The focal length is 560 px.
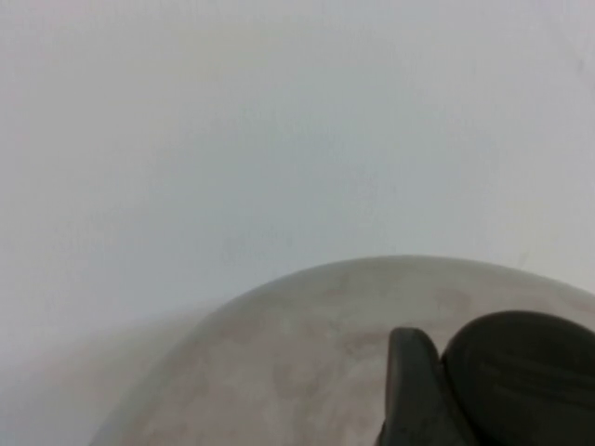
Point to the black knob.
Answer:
(525,373)

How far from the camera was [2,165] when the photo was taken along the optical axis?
238 millimetres
